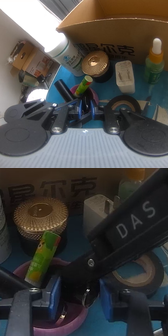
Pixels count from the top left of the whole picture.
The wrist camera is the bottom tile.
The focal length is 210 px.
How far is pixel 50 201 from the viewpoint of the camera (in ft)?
0.749

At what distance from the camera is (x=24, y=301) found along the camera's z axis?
0.091 metres

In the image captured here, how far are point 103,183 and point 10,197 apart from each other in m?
0.114

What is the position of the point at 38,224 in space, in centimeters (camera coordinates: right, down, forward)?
(-4.6, -2.8, 20.7)

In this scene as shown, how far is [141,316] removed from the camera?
0.261 ft

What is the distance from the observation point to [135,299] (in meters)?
0.095

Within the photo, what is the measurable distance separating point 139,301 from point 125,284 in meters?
0.109

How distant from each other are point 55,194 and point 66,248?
6.5 centimetres

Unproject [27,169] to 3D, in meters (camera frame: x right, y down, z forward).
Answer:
(-0.060, -0.086, 0.203)

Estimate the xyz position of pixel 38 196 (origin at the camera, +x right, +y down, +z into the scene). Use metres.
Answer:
(-0.054, -0.064, 0.235)

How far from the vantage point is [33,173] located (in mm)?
209

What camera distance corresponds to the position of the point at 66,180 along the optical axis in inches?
8.98

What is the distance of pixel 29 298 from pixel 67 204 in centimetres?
18.6

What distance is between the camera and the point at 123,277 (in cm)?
21.5

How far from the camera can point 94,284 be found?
13.1cm

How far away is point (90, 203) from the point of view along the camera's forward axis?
0.226 metres

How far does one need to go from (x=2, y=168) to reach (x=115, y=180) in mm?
137
